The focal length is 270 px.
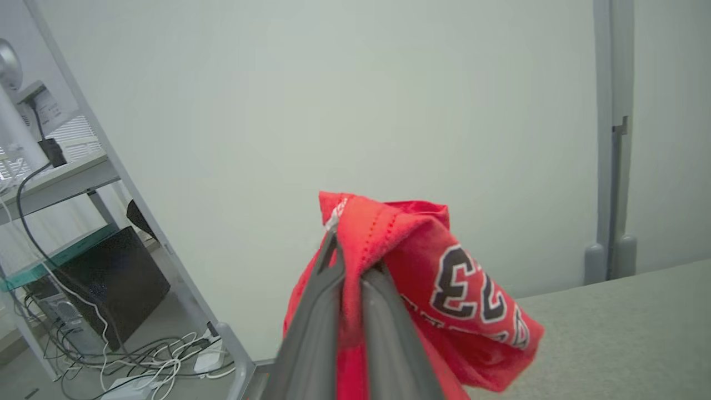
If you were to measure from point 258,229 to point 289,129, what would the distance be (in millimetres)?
245

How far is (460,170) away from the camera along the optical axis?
550 millimetres

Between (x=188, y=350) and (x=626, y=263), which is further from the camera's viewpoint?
(x=188, y=350)

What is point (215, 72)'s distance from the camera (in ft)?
1.677

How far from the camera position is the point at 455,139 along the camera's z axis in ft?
1.733

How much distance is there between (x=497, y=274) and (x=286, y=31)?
26.34 inches

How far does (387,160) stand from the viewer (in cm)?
55.3

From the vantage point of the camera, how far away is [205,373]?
91.0 cm

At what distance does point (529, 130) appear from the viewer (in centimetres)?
51.1

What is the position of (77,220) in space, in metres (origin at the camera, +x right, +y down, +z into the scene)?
(-1.715, 0.053, 1.584)

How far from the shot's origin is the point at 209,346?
101.5 cm

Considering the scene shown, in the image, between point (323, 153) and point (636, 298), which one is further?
point (323, 153)

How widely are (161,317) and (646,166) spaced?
184.9cm

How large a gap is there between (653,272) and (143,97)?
90.7cm

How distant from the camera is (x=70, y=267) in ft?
3.278

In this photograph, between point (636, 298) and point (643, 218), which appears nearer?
point (636, 298)

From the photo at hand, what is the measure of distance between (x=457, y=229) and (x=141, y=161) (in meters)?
0.721

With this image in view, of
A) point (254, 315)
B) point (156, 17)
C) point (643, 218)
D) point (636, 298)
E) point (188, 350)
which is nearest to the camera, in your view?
point (636, 298)

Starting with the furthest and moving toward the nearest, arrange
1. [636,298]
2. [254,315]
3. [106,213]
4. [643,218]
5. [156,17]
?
[106,213] → [254,315] → [643,218] → [156,17] → [636,298]

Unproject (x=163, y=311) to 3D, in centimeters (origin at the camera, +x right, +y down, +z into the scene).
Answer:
(-99.4, 51.6, 135.8)

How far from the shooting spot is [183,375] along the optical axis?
934mm

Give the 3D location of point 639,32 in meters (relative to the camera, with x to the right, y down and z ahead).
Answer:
(0.488, -0.310, 0.433)

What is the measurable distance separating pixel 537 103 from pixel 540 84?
0.110 feet
